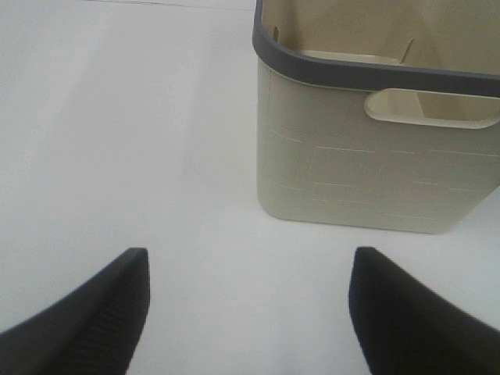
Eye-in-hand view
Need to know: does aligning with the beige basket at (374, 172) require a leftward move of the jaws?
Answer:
no
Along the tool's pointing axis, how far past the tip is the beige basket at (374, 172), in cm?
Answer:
20.2
